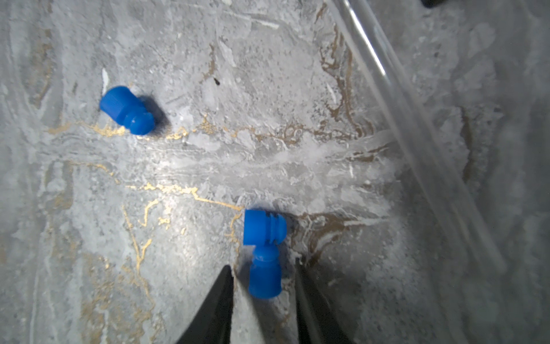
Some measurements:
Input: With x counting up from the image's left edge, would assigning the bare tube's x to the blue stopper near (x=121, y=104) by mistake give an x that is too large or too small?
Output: Too large
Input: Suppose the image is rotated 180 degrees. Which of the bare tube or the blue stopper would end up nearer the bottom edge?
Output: The blue stopper
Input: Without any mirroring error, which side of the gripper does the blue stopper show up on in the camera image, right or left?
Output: Left
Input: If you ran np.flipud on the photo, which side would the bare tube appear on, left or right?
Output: Right
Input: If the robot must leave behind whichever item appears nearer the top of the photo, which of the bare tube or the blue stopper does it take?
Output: The bare tube
